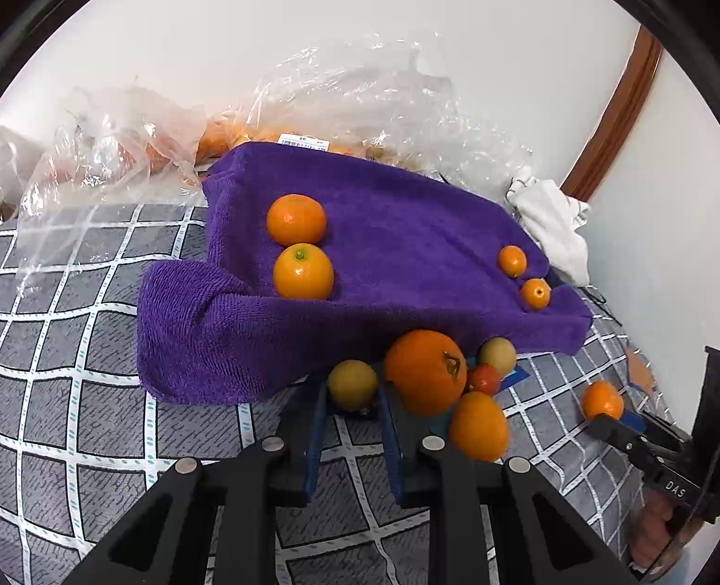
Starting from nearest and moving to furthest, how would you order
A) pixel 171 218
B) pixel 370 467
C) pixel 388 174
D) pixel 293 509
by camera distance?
pixel 293 509 → pixel 370 467 → pixel 171 218 → pixel 388 174

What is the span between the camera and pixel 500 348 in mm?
163

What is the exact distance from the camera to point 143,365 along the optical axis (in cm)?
9.1

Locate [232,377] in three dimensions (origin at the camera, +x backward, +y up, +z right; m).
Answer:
(-0.105, -0.034, -0.052)

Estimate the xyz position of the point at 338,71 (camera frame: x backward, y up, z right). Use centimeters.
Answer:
(-28.8, 28.5, -2.4)

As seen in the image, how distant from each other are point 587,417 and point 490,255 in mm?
196

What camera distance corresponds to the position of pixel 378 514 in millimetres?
93

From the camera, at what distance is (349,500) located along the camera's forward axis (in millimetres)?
95

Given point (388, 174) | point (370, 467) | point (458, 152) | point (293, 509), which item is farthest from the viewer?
point (458, 152)

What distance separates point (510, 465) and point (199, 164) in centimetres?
35.4

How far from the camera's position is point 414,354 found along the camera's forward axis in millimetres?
123

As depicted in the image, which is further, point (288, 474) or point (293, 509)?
point (293, 509)

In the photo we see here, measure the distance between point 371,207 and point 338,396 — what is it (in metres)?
0.207

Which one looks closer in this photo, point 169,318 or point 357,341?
point 169,318

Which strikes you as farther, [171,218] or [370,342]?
[171,218]

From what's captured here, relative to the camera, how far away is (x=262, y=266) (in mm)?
166

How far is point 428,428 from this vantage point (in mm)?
83

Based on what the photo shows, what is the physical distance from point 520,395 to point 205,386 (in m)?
0.194

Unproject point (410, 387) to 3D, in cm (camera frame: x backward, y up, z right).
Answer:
(-11.6, -4.0, 2.2)

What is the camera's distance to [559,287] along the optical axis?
262 mm

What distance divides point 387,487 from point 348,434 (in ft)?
0.101

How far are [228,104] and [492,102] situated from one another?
41.1 cm

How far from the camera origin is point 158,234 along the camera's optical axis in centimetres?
15.6
